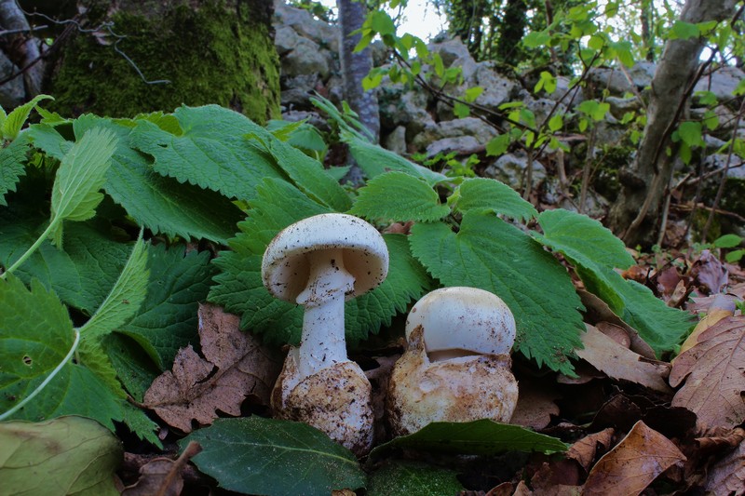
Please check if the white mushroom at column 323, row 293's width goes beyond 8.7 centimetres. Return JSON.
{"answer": false}
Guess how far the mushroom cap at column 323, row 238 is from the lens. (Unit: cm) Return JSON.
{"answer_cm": 32.4}
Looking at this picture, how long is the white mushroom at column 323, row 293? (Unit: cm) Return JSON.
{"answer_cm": 12.2}
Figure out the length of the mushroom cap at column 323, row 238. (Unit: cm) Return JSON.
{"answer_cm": 6.6}
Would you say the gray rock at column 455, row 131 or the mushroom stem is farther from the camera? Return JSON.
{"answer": "gray rock"}
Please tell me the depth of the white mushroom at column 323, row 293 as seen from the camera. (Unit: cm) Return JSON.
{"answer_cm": 35.4}
